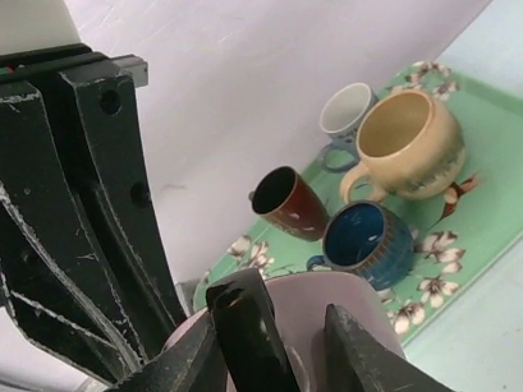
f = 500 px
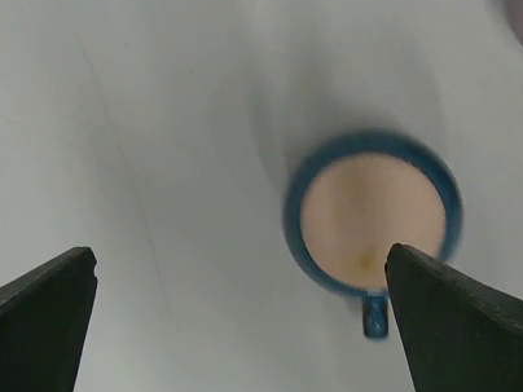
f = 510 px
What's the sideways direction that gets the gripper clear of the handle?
Left
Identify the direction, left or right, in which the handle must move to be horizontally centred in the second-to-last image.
Left
